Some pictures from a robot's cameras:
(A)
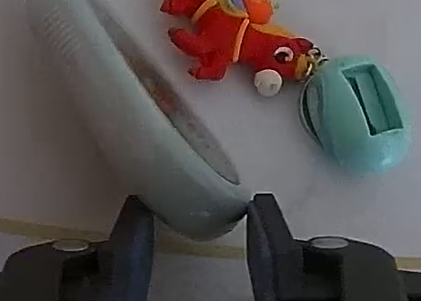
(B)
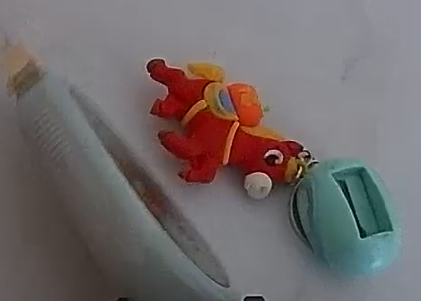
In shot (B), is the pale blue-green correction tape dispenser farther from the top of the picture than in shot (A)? yes
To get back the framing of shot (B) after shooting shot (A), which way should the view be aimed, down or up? up
